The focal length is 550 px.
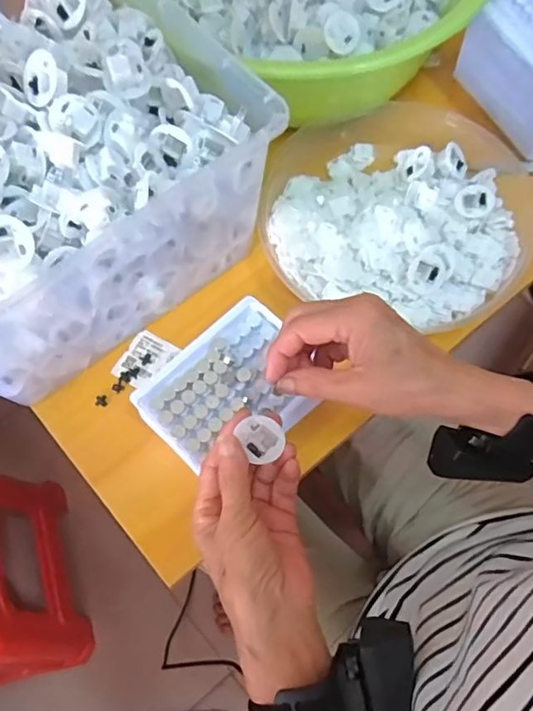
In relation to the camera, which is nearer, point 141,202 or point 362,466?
point 141,202

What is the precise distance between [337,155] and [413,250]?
14.7cm

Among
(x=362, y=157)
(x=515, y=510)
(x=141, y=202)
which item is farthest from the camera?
(x=362, y=157)

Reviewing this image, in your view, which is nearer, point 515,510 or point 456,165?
point 515,510

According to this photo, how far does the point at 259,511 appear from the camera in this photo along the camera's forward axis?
348mm

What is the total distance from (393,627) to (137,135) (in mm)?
353

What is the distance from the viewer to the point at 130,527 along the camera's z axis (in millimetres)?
411

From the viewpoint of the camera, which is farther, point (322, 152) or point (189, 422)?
point (322, 152)

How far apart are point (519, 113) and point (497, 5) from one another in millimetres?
87

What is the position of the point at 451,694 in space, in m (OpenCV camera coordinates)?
(0.093, 0.172, 0.255)

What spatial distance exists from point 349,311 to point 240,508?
13.2cm

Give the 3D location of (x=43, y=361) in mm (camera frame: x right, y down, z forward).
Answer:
(-169, 8, 419)

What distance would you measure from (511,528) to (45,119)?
1.466 ft

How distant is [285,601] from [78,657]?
674 millimetres

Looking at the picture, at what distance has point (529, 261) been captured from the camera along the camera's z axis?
48.9 centimetres

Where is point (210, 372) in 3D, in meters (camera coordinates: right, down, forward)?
(-0.044, 0.017, 0.429)

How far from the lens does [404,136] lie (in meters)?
0.562

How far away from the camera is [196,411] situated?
41.7 centimetres

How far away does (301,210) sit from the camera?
50.7cm

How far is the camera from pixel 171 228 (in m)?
0.404

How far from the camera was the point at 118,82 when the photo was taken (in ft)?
1.325

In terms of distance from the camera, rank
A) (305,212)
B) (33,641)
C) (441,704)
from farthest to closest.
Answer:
1. (33,641)
2. (305,212)
3. (441,704)

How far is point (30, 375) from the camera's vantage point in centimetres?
42.4
